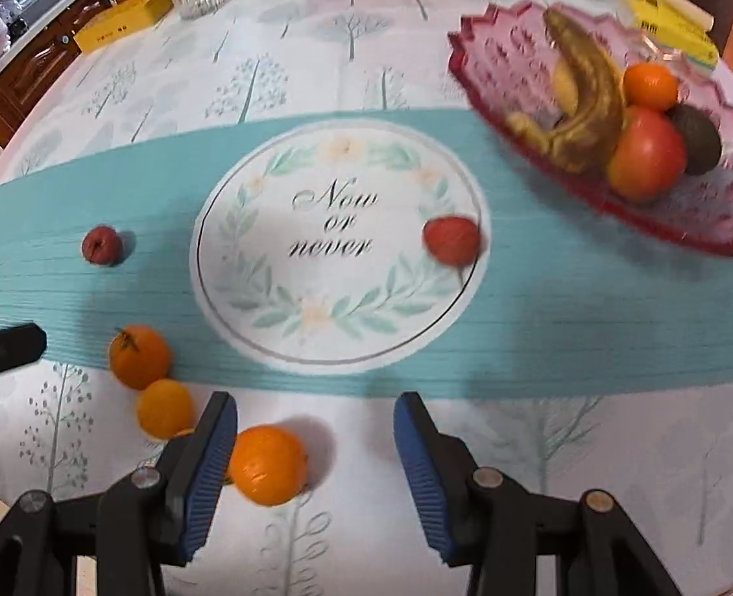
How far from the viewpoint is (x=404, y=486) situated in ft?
0.601

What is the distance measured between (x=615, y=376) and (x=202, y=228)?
0.949ft

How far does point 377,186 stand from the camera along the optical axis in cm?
26.5

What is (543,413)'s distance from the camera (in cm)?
19.1

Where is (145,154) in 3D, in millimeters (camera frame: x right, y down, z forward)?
(-205, -137, 315)

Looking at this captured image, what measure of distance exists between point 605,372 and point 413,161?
7.45 inches

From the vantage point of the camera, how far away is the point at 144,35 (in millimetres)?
471

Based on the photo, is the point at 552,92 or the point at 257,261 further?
the point at 552,92

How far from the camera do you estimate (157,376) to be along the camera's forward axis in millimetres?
201

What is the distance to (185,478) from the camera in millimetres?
73

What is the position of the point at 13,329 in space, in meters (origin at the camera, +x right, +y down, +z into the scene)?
(-0.140, 0.013, 0.112)

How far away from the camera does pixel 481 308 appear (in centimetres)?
22.0

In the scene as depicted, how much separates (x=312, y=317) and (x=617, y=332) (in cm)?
18.6

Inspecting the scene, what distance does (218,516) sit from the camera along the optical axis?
0.593ft

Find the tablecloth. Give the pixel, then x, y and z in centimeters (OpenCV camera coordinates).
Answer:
(573, 468), at (11.3, 8.8, 17.6)

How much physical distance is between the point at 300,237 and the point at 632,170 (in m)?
0.225

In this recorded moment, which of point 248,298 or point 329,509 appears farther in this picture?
point 248,298
